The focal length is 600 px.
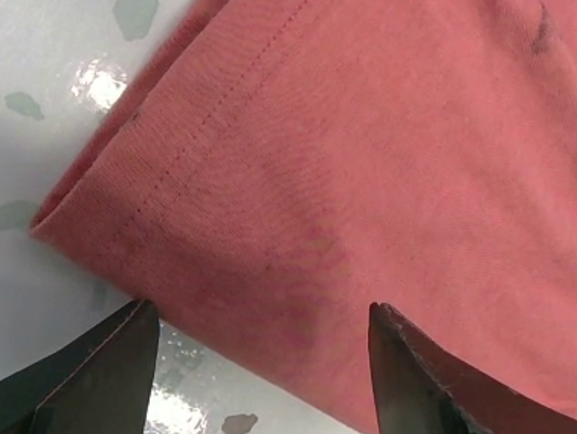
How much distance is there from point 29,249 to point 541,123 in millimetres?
170

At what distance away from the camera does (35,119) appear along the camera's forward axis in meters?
0.136

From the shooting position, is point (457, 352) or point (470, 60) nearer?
point (470, 60)

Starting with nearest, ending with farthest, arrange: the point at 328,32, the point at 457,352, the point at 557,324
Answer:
the point at 328,32
the point at 457,352
the point at 557,324

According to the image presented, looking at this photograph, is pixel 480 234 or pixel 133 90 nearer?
pixel 133 90

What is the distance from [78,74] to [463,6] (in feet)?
0.384

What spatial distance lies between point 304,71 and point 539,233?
0.376 ft

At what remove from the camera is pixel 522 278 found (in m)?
0.219

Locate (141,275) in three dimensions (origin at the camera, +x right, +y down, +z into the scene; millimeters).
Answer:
(-37, 15, 151)

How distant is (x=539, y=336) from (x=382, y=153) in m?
0.109

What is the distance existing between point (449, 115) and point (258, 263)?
7.8 centimetres

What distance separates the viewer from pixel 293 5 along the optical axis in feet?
0.513

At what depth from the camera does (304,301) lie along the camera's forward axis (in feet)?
0.580

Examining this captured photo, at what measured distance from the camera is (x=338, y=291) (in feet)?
0.598

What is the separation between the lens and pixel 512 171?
0.675 feet

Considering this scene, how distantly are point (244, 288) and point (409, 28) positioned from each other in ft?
0.296

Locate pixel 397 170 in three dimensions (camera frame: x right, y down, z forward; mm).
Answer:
(34, -14, 183)

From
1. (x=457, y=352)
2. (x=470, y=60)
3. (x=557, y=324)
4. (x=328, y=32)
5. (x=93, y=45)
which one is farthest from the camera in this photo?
(x=557, y=324)

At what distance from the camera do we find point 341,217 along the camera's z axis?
17.8 cm

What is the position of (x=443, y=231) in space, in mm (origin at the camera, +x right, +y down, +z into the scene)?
(51, 5, 197)

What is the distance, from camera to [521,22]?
0.629 feet

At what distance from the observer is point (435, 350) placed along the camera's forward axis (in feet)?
0.357
